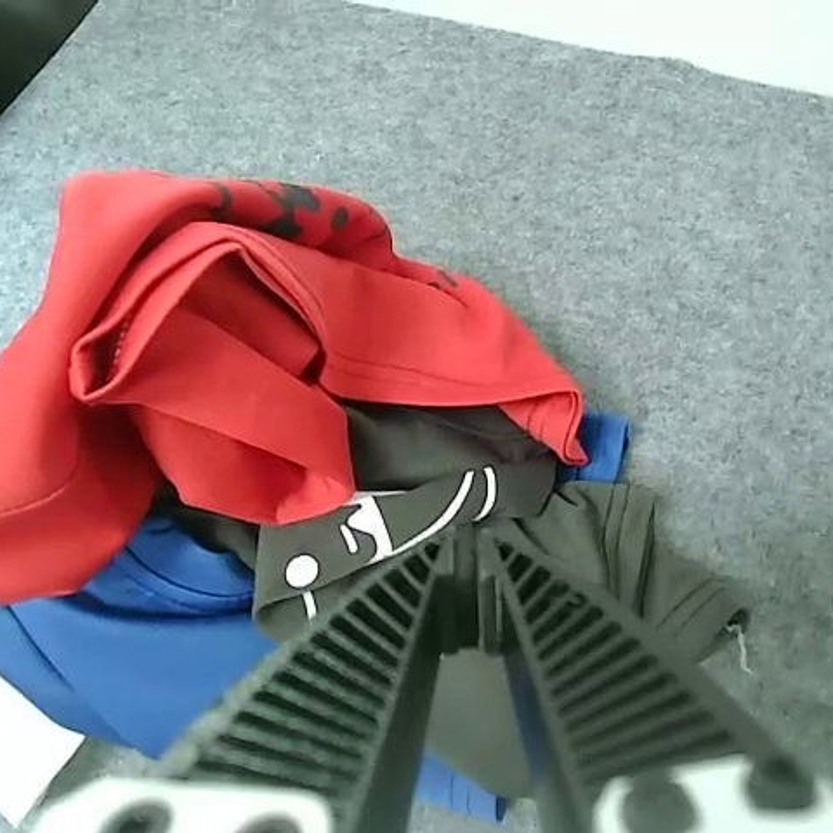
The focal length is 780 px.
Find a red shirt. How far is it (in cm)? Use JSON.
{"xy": [200, 330], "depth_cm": 21.4}
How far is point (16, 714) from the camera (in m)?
0.28
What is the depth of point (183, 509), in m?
0.27
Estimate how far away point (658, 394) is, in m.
0.38
